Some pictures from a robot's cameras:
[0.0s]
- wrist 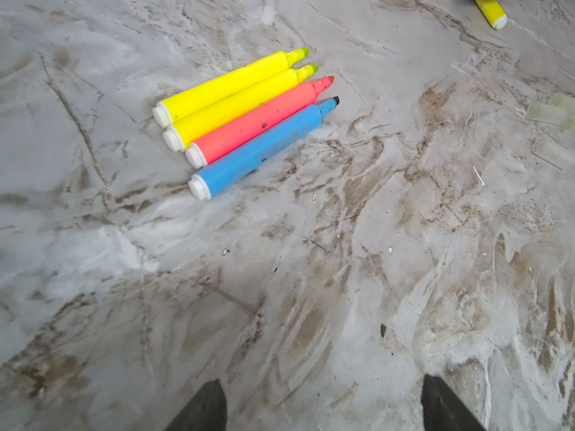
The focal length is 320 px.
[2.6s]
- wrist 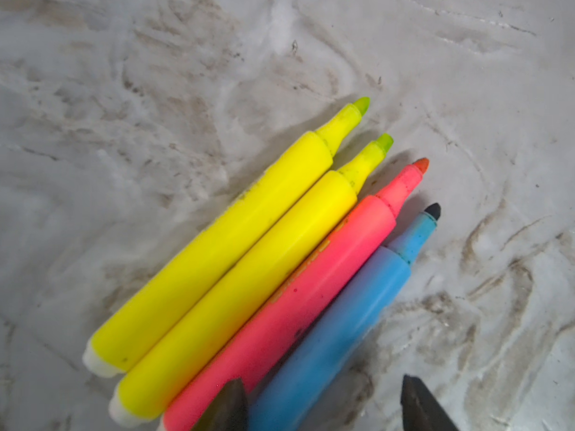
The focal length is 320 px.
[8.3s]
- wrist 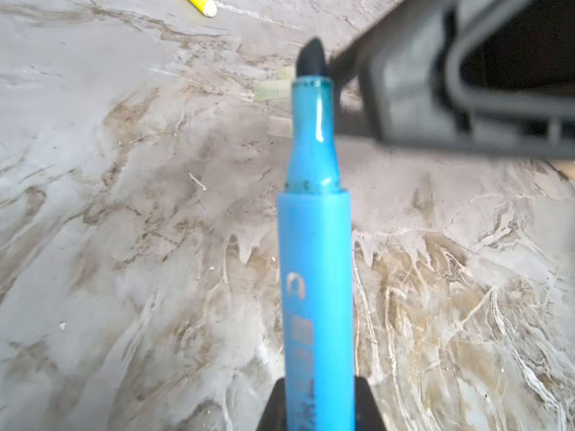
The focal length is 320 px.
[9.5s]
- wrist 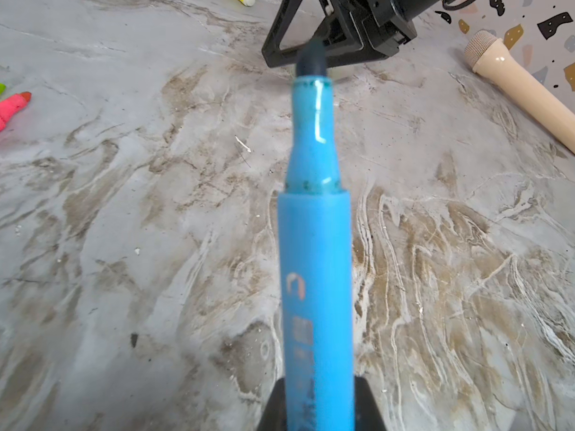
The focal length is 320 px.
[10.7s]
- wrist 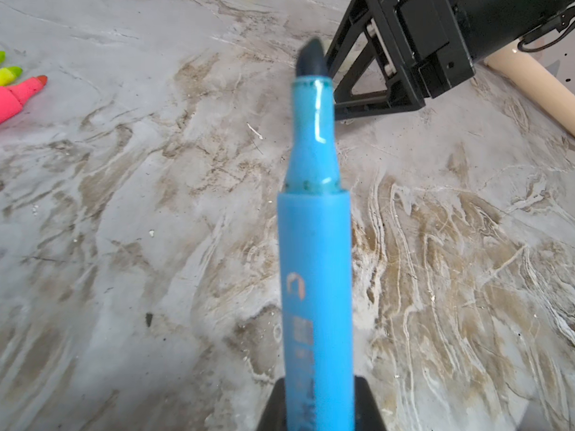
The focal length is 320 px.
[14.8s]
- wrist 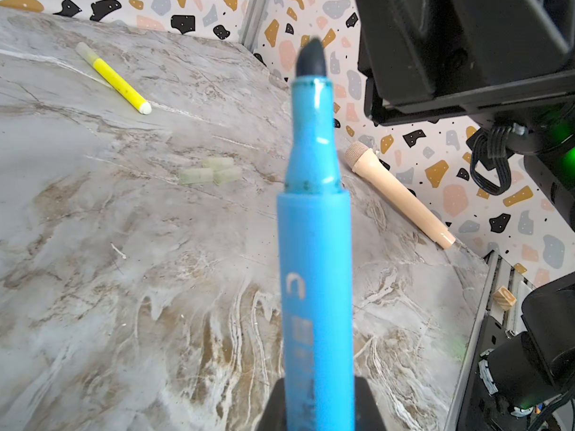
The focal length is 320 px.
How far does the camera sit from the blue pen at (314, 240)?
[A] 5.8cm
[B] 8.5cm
A
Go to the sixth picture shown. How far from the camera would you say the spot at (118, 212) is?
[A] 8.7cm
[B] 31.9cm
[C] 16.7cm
B
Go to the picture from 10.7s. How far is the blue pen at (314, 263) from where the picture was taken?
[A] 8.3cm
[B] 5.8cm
B
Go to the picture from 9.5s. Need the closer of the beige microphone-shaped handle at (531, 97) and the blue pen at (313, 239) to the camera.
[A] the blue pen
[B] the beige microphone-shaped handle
A
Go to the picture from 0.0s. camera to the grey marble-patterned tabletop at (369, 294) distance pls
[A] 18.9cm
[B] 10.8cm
A
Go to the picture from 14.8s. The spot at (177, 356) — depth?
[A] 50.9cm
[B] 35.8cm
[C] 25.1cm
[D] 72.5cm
C
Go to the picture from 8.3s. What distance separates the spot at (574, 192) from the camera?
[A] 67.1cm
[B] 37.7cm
B
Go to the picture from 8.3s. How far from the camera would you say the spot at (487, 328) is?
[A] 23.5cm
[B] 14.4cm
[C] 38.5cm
A
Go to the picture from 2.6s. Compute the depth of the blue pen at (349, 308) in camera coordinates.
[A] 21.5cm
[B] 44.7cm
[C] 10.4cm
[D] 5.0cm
C
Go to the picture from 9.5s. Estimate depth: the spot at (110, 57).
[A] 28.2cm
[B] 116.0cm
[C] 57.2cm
A
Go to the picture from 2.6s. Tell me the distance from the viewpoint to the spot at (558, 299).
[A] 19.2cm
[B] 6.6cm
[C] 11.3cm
C
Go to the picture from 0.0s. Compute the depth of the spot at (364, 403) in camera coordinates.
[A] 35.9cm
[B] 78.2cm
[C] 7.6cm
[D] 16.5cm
D
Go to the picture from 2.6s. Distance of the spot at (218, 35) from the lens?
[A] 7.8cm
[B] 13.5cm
B
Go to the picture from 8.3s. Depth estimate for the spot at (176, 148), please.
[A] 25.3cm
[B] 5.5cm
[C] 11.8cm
A
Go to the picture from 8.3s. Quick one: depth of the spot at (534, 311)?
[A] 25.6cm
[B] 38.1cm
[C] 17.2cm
A
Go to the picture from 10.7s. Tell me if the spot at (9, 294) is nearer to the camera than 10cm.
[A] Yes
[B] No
B
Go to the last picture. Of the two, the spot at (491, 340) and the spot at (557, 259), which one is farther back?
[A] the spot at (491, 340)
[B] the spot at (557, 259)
B
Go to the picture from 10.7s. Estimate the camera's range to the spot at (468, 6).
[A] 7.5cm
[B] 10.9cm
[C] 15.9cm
C
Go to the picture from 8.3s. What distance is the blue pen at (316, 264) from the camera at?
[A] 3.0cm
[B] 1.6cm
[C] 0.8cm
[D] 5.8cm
D
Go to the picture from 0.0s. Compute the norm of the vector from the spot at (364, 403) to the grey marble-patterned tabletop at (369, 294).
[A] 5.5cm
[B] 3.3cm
A
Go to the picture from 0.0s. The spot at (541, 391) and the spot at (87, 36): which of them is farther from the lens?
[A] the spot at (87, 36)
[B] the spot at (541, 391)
A
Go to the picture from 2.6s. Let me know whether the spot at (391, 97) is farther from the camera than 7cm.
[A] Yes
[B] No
A
